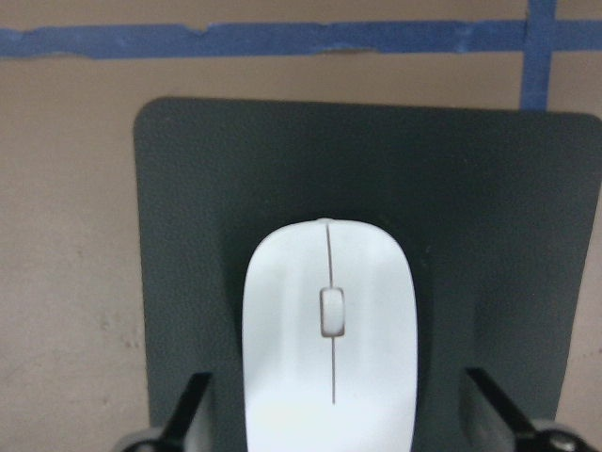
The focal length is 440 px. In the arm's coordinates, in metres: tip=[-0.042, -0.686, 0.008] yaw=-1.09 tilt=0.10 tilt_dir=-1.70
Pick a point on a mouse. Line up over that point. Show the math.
Mouse: at (330, 325)
Spot straight below the gripper: (335, 383)
Offset right in the image ≈ -0.003 m
Offset up in the image ≈ 0.030 m
Image right, in the arm's axes = (cos(yaw), sin(yaw)) = (cos(-1.09), sin(-1.09)) = (0.462, -0.887)
Image up, in the arm's axes = (-sin(yaw), cos(yaw)) = (0.887, 0.462)
Move = offset right · image right + offset up · image up = -0.003 · (0.462, -0.887) + 0.030 · (0.887, 0.462) = (0.025, 0.017) m
Goal = tip + move = (-0.042, -0.686) + (0.025, 0.017) = (-0.017, -0.669) m
Distance to move = √(0.025² + 0.017²) = 0.030 m
Lined up before moving (within 0.02 m)? 0.030 ≥ 0.02, so no
